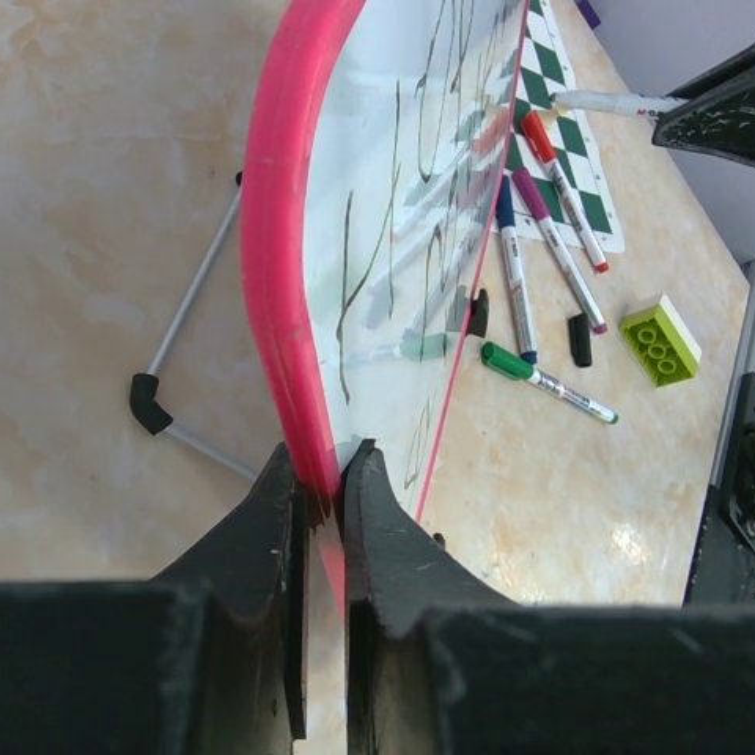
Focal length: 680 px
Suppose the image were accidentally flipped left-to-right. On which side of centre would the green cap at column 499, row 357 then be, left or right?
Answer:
left
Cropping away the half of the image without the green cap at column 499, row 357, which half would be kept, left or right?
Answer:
right
